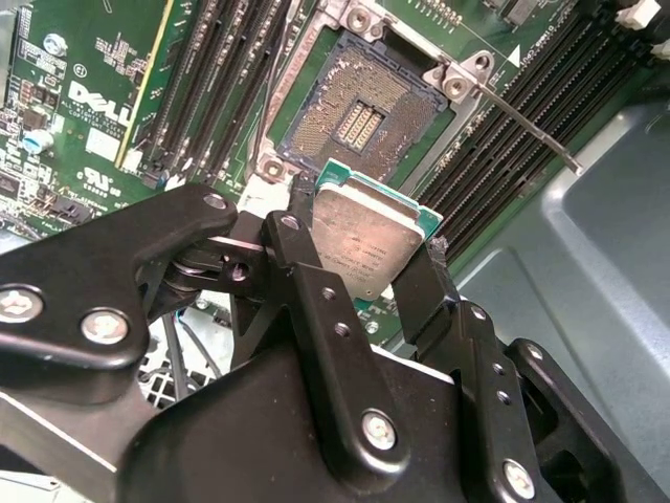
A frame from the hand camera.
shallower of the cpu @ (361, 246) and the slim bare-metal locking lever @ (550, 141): slim bare-metal locking lever
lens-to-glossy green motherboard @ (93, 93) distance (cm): 17
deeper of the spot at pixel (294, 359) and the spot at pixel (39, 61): spot at pixel (39, 61)
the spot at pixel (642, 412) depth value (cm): 12
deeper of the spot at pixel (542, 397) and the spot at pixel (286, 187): spot at pixel (286, 187)
